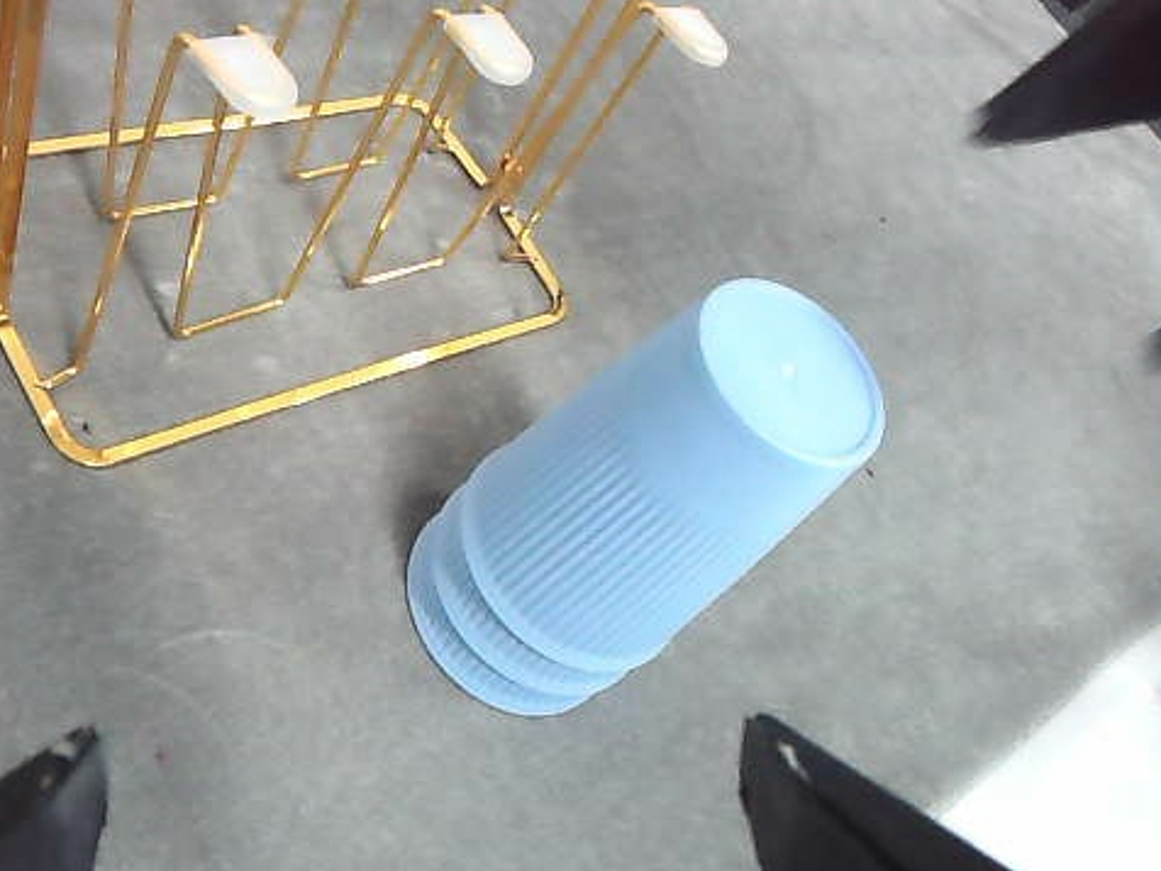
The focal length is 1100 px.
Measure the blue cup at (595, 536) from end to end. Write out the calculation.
Actual size: about 16.1 cm
Edge pixels: (435, 655), (856, 346)
Size in pixels = sqrt((856 - 435)^2 + (655 - 346)^2) = 522 px
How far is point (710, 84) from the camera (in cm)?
61.4
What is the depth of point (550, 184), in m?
0.52
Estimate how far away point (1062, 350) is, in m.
0.63
